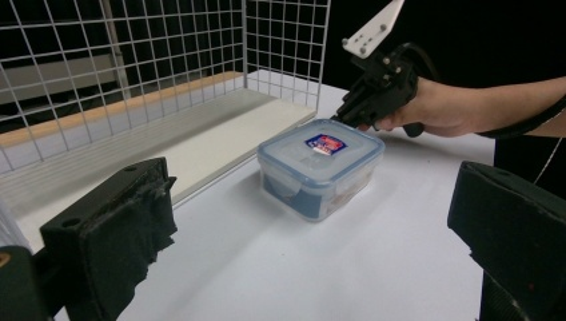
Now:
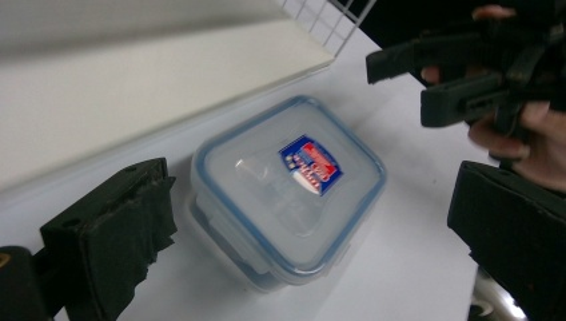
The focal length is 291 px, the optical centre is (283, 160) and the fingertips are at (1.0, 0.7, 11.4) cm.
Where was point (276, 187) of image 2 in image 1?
[303, 154]
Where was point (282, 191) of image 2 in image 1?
[306, 155]
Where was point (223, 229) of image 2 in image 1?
[276, 174]
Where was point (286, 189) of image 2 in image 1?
[309, 154]
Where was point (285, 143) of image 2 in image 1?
[308, 138]
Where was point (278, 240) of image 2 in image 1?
[304, 174]
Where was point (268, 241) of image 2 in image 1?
[298, 172]
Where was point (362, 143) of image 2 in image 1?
[362, 133]
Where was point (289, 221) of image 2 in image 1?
[312, 167]
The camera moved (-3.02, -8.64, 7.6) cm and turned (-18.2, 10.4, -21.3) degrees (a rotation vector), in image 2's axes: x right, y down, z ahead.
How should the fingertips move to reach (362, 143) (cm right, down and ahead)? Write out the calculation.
In image 1: (362, 133)
Lens distortion: small
Without the rotation = (362, 133) rotated by (18.2, -10.4, 21.3) degrees = (333, 61)
Shift in y = 61 - 143 = -82 px
Pixels from centre = 61 - 160 = -99 px
Depth = (focal length * move down - pixels from centre * move ahead) / shift = (291 * (-8.64) - (-99) * 7.6) / (-82) = (-2514.24 - (-752.4)) / (-82) = -1761.84 / (-82) = 21.5 cm
Right of the camera = (x - centre x) * depth / focal length = (362 - 283) * 21.5 / 291 = 5.8 cm
Down from the camera = (y - centre y) * depth / focal length = (143 - 160) * 21.5 / 291 = -1.3 cm
From the fingertips = (right, down, depth) - fingertips = (5.8, -1.3, 21.5) - (1.0, 0.7, 11.4) = (4.8, -2.0, 10.1) cm
Would the fingertips close on that exact spot? no
